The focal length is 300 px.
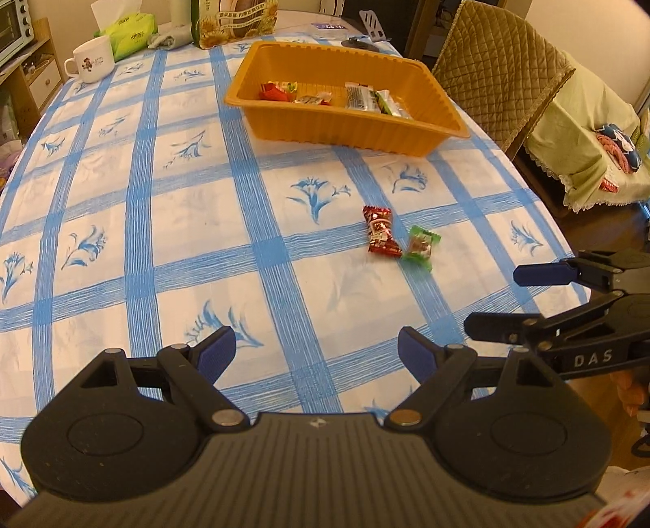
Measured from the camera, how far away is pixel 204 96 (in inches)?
15.09

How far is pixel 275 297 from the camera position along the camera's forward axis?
239 mm

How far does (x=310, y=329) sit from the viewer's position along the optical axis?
0.751ft

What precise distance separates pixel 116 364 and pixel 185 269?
0.17 metres

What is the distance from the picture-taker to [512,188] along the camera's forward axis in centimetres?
36.0

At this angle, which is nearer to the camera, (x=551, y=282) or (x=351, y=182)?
(x=551, y=282)

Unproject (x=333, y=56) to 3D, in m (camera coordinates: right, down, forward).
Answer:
(0.026, -0.308, 0.391)

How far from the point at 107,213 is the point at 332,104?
0.33m

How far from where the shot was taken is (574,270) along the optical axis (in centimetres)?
17.5

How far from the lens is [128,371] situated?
72 mm

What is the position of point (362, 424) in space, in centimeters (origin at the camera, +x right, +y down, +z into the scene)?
(1.0, 3.6, 5.8)

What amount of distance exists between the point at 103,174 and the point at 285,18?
0.69 meters

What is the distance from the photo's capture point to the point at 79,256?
23.1cm

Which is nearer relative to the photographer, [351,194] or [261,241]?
[261,241]

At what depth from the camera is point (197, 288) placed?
0.23m

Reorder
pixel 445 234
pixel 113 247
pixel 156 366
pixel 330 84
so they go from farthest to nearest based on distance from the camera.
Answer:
pixel 330 84 > pixel 445 234 > pixel 113 247 > pixel 156 366

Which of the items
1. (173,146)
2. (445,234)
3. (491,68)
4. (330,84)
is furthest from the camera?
(491,68)

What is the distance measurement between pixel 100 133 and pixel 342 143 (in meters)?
0.34

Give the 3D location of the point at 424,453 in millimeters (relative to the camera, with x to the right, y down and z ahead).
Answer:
(21, 38, 47)

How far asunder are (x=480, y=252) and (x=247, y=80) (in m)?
0.33

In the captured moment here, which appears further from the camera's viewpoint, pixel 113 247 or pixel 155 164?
pixel 155 164

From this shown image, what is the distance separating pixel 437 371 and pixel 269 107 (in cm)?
27.6

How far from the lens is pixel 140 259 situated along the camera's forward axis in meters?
0.24
